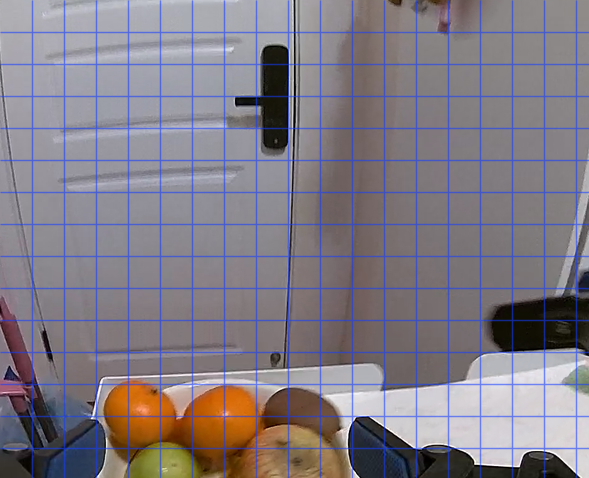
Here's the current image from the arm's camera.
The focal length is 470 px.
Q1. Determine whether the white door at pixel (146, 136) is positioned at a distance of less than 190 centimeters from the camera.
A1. Yep.

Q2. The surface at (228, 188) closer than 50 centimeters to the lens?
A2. Nope.

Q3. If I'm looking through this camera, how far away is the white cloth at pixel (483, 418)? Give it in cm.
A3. ~43.1 centimeters.

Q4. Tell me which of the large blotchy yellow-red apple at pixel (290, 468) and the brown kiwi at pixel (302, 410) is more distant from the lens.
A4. The brown kiwi.

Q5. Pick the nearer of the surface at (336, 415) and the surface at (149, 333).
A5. The surface at (336, 415).

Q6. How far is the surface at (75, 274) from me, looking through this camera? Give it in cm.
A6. ~125.1 centimeters.

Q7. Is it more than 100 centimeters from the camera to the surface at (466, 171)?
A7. Nope.

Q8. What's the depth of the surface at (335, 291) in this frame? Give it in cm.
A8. ~145.3 centimeters.

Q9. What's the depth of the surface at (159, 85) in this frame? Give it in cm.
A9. ~112.8 centimeters.

